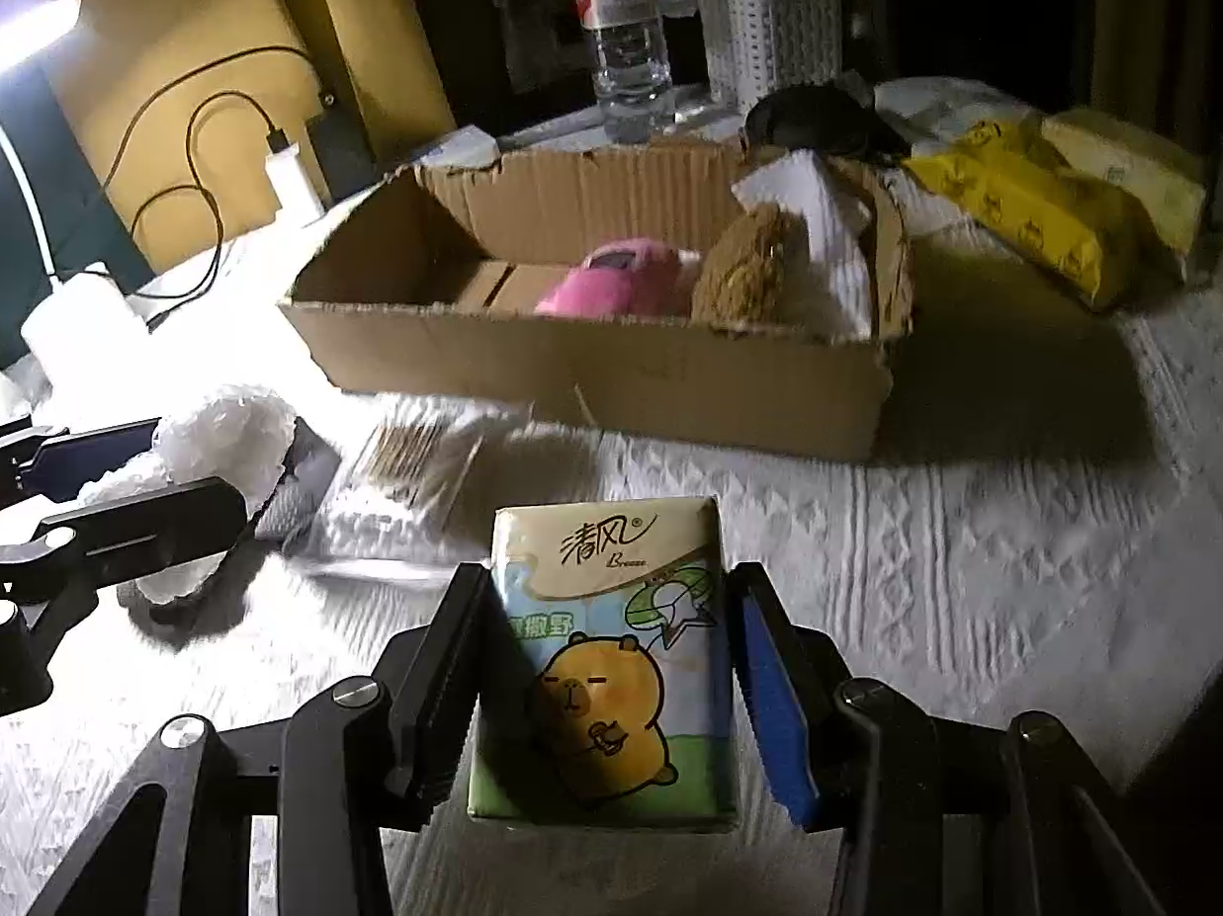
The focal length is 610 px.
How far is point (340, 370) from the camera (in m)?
0.275
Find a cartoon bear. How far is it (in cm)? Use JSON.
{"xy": [597, 696], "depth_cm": 9.5}
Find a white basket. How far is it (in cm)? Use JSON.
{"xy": [762, 41], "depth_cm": 40.2}
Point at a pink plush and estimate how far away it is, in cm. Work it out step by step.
Position in the image: (630, 277)
Edges: (563, 279), (683, 276)
Apparent size = sqrt((683 - 563)^2 + (279 - 276)^2) = 120 px
True size: about 5.3 cm
Distance from the camera = focal length * true size / apparent size = 610 * 5.3 / 120 = 26.9 cm
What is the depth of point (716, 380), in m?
0.201
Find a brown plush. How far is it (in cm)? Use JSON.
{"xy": [741, 277], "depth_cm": 22.3}
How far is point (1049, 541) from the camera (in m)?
0.179
